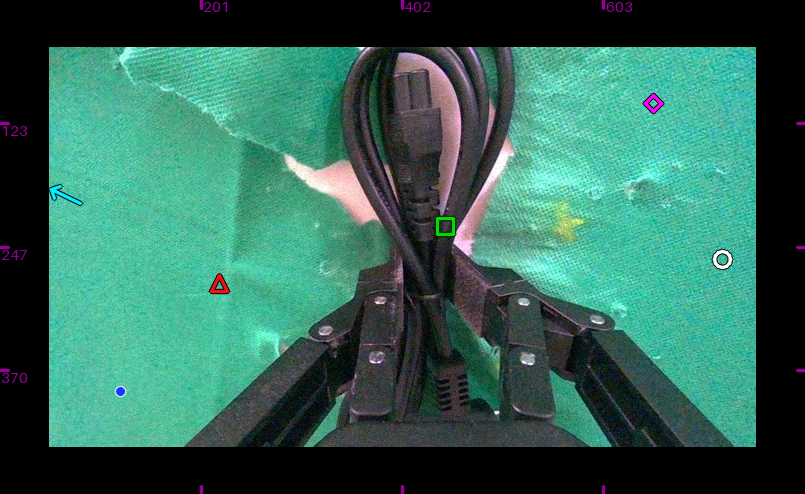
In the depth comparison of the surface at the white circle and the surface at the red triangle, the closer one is the surface at the white circle.
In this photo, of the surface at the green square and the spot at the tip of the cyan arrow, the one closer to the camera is the surface at the green square.
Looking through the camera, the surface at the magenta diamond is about 13 cm away.
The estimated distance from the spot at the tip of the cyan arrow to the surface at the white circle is 33 cm.
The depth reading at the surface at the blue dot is 25 cm.
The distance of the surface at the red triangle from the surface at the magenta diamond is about 22 cm.
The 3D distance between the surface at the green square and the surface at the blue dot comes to 27 cm.
